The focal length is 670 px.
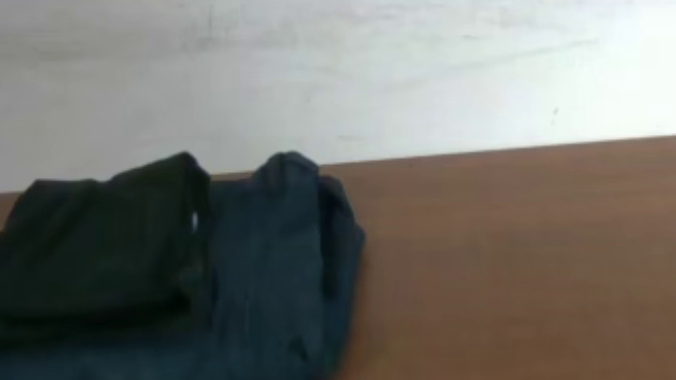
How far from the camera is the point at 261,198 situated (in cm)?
48.8

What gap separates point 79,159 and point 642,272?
51.0 cm

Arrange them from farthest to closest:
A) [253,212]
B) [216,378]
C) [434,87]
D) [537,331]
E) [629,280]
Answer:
[434,87], [253,212], [629,280], [537,331], [216,378]

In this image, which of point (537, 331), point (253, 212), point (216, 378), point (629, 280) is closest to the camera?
point (216, 378)

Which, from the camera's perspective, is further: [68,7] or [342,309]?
[68,7]

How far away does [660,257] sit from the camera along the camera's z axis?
1.382ft

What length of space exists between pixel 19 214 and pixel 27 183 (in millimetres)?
251

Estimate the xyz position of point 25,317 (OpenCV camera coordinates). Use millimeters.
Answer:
(-159, 67, 368)

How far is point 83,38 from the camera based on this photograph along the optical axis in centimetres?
61.6

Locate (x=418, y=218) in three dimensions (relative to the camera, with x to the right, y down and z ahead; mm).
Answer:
(64, 23, 521)

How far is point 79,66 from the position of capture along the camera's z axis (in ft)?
2.060

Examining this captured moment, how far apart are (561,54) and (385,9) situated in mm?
160

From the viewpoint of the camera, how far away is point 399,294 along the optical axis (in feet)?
1.411

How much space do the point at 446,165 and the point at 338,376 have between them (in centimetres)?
28.4

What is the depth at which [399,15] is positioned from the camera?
1.906 ft

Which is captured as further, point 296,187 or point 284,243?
point 296,187

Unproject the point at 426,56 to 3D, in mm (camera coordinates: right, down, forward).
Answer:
(79, -117, 593)

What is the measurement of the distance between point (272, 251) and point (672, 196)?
311 mm

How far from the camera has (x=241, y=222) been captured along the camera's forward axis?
17.98 inches

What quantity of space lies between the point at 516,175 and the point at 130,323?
339 mm

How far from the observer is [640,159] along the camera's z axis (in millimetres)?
559

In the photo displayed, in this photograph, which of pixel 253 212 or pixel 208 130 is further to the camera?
pixel 208 130

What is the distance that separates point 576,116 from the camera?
1.969 feet
